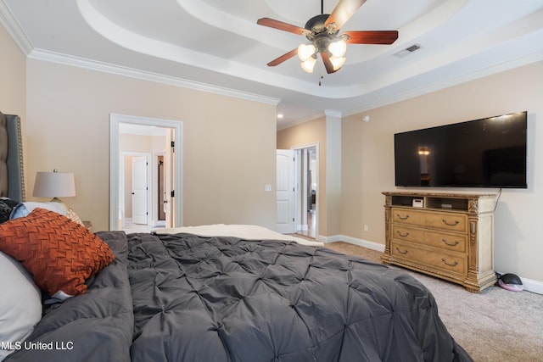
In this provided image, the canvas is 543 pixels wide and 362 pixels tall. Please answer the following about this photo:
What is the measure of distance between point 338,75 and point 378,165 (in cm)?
169

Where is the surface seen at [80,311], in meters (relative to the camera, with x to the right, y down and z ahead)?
(-0.61, 0.41, 0.84)

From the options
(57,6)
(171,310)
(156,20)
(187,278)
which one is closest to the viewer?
(171,310)

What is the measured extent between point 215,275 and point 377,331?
0.79 metres

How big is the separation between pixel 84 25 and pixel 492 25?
4.05 metres

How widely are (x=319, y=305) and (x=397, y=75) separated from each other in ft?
12.2

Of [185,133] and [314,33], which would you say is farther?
[185,133]

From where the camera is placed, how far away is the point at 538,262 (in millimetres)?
2887

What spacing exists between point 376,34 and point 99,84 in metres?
3.14

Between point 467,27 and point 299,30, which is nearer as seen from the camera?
point 299,30

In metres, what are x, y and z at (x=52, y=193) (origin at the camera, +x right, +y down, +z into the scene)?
(-2.13, 0.12, 2.58)

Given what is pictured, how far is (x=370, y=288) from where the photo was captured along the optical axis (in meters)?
1.21

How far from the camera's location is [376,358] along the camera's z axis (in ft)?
3.46

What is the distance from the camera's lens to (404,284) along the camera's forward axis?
1319 millimetres

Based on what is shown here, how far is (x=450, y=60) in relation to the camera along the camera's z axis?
3.17 meters

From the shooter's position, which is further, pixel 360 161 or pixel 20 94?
pixel 360 161

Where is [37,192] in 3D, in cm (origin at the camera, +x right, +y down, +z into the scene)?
(-228, 11, 259)

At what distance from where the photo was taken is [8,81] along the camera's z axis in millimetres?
2479

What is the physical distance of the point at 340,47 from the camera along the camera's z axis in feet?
7.28

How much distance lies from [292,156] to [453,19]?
4.00m

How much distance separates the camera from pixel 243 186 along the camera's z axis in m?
4.22

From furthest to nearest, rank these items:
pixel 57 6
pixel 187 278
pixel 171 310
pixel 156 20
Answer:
1. pixel 156 20
2. pixel 57 6
3. pixel 187 278
4. pixel 171 310

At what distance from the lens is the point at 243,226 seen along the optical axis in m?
2.68
